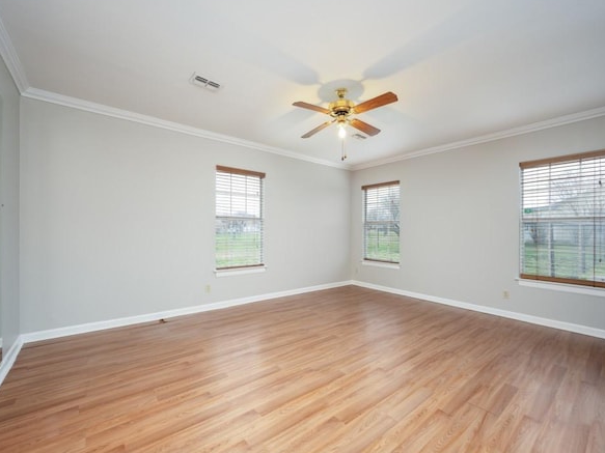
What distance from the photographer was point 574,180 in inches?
146

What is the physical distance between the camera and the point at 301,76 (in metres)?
2.69

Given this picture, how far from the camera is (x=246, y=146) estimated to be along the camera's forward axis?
15.4ft

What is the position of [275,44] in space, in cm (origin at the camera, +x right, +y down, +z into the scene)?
(-22, -149, 226)

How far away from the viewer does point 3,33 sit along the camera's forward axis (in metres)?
2.12

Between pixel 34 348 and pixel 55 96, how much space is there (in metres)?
2.78

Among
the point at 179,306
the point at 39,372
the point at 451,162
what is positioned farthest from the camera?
the point at 451,162

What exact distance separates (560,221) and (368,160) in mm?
3181

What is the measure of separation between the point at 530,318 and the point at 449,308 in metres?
1.00

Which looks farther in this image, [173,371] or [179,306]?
[179,306]

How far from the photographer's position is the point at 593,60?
2.50 m

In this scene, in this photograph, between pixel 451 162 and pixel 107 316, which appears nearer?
pixel 107 316

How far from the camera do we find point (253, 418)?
184 centimetres

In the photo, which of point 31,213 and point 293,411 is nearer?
point 293,411

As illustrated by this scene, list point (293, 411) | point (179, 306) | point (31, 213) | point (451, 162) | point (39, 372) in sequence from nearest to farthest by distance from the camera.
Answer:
point (293, 411) < point (39, 372) < point (31, 213) < point (179, 306) < point (451, 162)

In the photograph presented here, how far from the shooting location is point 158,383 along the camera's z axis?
2.25 metres

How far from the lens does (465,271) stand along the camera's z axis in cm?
461

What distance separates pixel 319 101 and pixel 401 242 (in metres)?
3.34

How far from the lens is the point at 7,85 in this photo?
249cm

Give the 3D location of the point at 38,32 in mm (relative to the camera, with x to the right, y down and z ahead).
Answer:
(-2078, -1528, 2128)

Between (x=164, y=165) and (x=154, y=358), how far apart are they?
2.51 meters

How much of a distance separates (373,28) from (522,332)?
153 inches

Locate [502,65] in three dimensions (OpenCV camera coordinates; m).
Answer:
(1.80, -1.45, 2.56)
